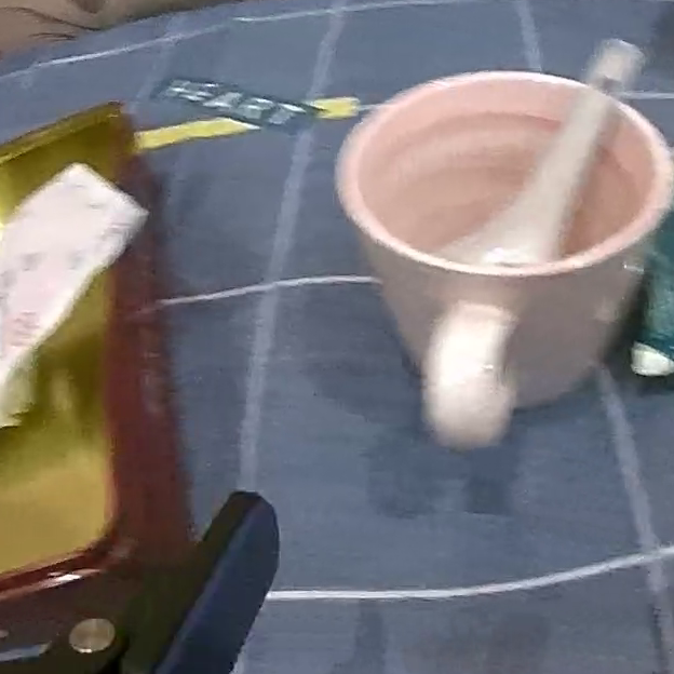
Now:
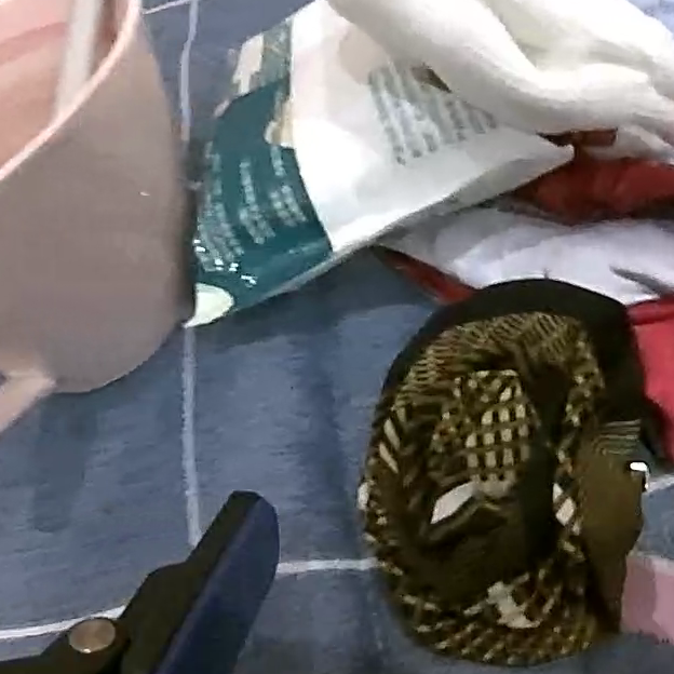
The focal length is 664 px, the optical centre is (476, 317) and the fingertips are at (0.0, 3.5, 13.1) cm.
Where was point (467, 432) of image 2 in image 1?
out of view
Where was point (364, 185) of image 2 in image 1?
out of view
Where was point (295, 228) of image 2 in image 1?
out of view
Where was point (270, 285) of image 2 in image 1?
out of view
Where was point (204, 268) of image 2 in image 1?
[650, 334]
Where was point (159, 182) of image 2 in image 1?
[638, 267]
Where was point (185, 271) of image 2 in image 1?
[617, 332]
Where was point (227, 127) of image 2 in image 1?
[663, 233]
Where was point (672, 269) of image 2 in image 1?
out of view
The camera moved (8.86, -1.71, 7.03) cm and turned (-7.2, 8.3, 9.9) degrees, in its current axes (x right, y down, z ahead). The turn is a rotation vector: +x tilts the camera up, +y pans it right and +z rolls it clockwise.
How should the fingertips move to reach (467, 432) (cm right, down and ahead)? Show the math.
In image 1: out of view, so can't triangulate
Estimated depth ≈ 12.5 cm
Right of the camera = (x - centre x) * depth / focal length = (467 - 476) * 12.5 / 664 = -0.2 cm
Down from the camera = (y - centre y) * depth / focal length = (432 - 317) * 12.5 / 664 = 2.2 cm
Offset = (right, down, depth) - fingertips = (-0.2, 2.2, 12.5) - (0.0, 3.5, 13.1) = (-0.2, -1.3, -0.6) cm
Is that point where the fingertips would close? maybe
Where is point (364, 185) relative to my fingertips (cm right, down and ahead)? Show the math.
In image 1: out of view, so can't triangulate
Estimated depth ≈ 13.9 cm
Right of the camera = (x - centre x) * depth / focal length = (364 - 476) * 13.9 / 664 = -2.3 cm
Down from the camera = (y - centre y) * depth / focal length = (185 - 317) * 13.9 / 664 = -2.8 cm
Offset = (right, down, depth) - fingertips = (-2.3, -2.8, 13.9) - (0.0, 3.5, 13.1) = (-2.3, -6.3, 0.8) cm
Is that point where the fingertips would close? no
